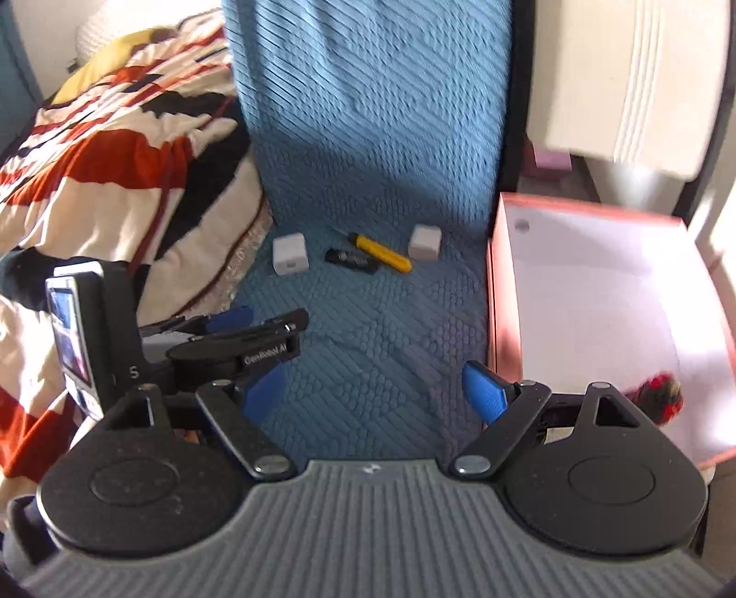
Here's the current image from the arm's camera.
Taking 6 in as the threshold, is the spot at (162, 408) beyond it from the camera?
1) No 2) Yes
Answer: 1
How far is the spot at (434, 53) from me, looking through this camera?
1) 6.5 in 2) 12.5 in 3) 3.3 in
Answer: 2
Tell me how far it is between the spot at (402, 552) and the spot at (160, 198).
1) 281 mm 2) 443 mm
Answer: 2
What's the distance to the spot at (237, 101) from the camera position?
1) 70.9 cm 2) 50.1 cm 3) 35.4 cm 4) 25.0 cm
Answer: 2
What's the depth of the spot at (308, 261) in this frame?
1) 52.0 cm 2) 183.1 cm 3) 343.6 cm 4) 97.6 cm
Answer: 1
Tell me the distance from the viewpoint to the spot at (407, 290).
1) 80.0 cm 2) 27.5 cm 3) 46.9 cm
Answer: 3
